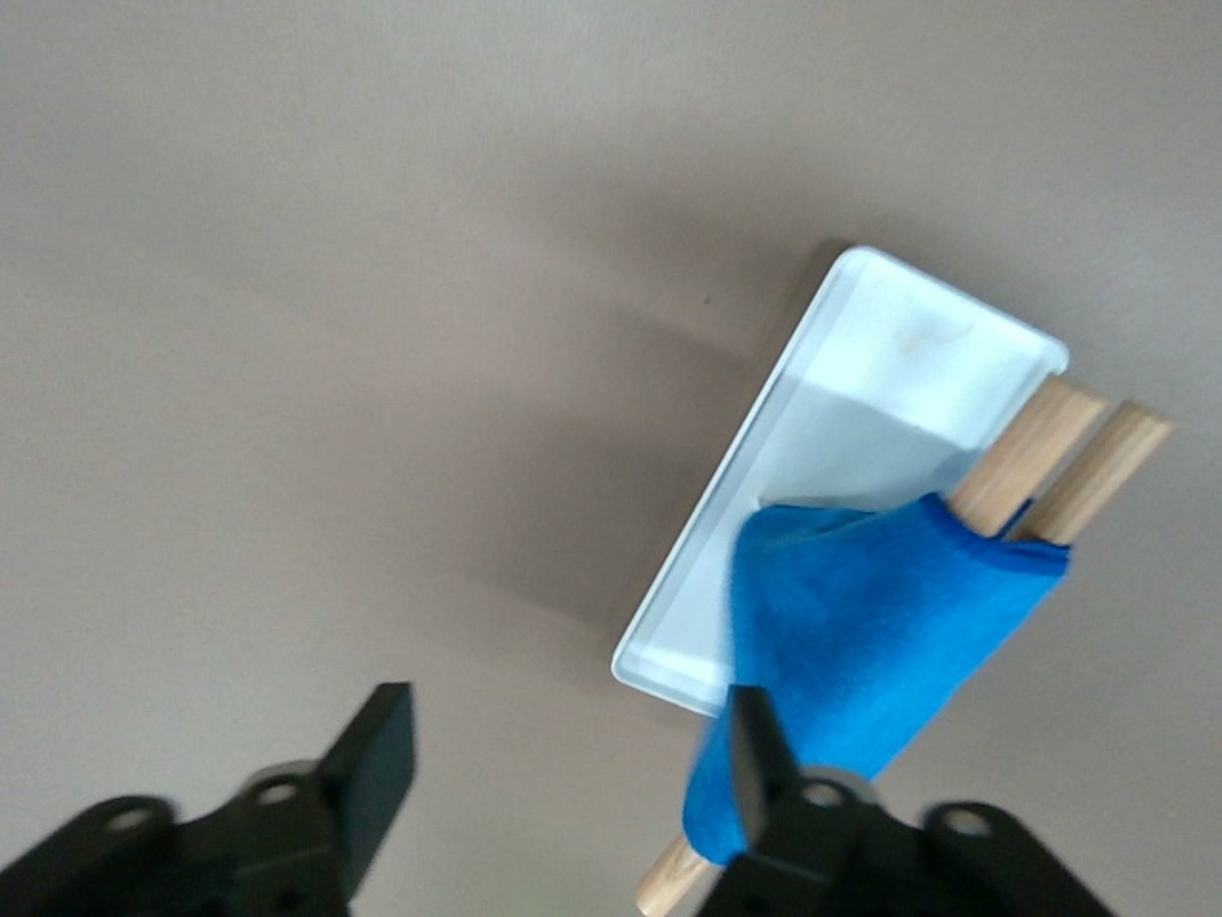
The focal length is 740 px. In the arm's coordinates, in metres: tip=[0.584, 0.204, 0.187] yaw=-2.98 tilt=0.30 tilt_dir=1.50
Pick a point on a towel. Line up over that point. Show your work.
Towel: pixel (863, 612)
Going straight down, the gripper lands at: (622, 445)
Offset right in the picture ~ 0.081 m
Offset up in the picture ~ -0.006 m
Picture right, in the arm's axes = (cos(yaw), sin(yaw)) = (cos(-2.98), sin(-2.98)) = (-0.987, -0.161)
Picture up, in the arm's axes = (-sin(yaw), cos(yaw)) = (0.161, -0.987)
Move = offset right * picture right + offset up * picture up = 0.081 * (-0.987, -0.161) + (-0.006) * (0.161, -0.987) = (-0.081, -0.007) m
New position = tip + move = (0.584, 0.204) + (-0.081, -0.007) = (0.503, 0.197) m
Distance to move = sqrt((-0.081)**2 + (-0.007)**2) = 0.081 m
Lined up before the move (within 0.02 m)? 0.081 >= 0.02, so no
